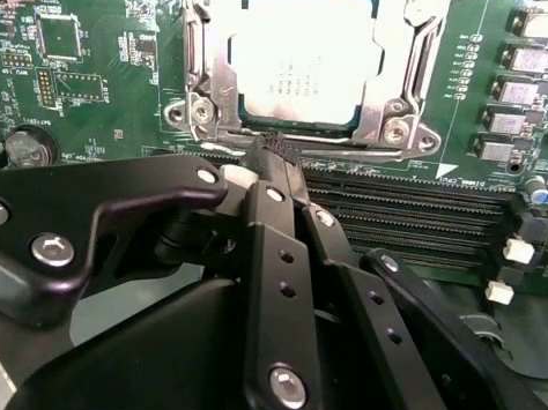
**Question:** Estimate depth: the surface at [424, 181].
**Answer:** 17.8 centimeters

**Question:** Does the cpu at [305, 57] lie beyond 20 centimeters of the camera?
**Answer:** no

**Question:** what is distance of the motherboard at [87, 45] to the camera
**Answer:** 16.5 centimeters

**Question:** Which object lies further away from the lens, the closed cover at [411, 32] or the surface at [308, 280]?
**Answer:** the closed cover at [411, 32]

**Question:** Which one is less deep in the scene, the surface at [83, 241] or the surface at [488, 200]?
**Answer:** the surface at [83, 241]

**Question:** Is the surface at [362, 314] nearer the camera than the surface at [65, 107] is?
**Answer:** yes

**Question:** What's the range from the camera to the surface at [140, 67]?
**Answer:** 16.7 centimeters

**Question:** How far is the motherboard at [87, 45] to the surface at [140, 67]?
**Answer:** 2.2 centimeters

